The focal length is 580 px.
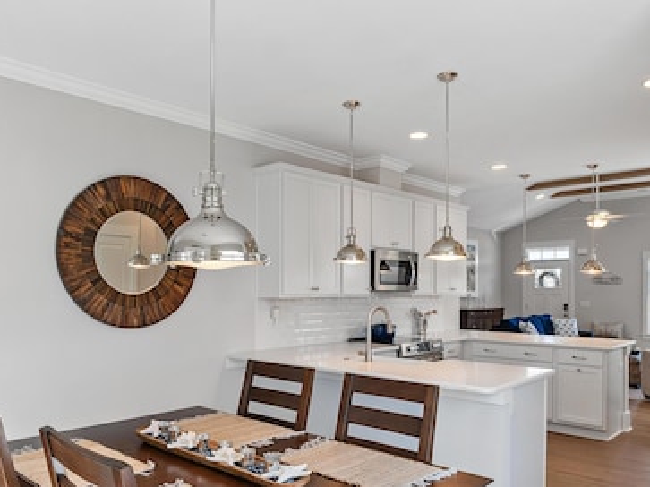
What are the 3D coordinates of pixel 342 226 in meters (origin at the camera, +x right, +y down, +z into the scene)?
(0.16, -0.13, 5.04)

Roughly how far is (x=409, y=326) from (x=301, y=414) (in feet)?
12.4

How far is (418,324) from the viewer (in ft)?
19.9

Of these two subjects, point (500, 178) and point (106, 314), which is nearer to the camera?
point (106, 314)

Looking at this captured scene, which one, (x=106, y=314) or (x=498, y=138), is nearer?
(x=106, y=314)

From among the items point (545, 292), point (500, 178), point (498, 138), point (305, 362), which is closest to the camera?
point (305, 362)

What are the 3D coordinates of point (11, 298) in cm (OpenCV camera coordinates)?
(-176, 31, 322)

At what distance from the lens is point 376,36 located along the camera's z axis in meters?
2.97

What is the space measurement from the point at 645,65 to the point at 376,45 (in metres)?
1.55

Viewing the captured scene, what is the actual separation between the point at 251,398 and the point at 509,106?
2.68 m

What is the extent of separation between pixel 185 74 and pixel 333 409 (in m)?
2.31

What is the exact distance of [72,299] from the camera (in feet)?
11.4

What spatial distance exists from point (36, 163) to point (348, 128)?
88.4 inches

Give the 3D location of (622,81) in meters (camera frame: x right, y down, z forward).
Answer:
(1.80, -0.97, 3.60)

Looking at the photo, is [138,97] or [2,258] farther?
[138,97]

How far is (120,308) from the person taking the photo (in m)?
3.68

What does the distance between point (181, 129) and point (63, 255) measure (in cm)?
125

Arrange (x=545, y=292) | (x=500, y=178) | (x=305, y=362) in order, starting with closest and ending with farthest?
(x=305, y=362), (x=500, y=178), (x=545, y=292)

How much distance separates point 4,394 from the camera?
315cm

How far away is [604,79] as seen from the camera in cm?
357

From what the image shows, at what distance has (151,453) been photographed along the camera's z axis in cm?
211

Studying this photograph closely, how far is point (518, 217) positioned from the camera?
1073 cm

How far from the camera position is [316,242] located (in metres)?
4.79
